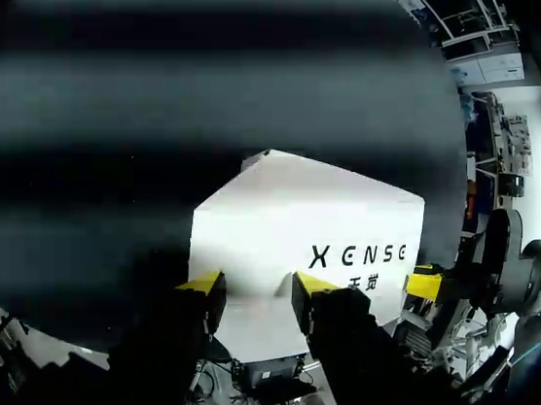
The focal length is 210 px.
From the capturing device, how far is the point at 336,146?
0.17m

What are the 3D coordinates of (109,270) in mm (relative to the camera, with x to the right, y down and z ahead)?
(-116, 51, 110)

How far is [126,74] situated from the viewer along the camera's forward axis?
10.0cm

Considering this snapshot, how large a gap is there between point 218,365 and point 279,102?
1166mm

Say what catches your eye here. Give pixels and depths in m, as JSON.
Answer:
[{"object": "box", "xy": [306, 213], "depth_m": 0.123}]

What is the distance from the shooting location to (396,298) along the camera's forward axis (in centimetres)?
17.9

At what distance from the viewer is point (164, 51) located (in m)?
0.11

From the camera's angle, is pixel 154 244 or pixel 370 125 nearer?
pixel 154 244

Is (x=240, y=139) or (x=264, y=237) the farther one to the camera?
(x=240, y=139)

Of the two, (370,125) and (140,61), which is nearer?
(140,61)

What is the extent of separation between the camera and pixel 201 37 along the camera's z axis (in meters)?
0.12

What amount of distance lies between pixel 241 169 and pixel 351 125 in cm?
11.8

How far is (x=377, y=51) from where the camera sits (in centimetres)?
19.5

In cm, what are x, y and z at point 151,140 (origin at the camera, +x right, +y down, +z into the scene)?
(-7.9, -4.1, 11.6)

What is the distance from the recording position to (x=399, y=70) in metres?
0.22

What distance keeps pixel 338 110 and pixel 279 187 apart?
11.3 centimetres

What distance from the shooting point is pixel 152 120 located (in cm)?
11.4

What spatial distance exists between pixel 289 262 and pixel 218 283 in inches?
1.81
